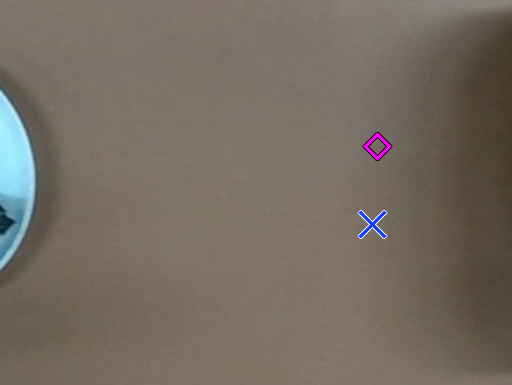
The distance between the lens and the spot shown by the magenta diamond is 0.526 m.
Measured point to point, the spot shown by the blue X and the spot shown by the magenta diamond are 0.055 m apart.
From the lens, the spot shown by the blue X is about 0.536 m away.
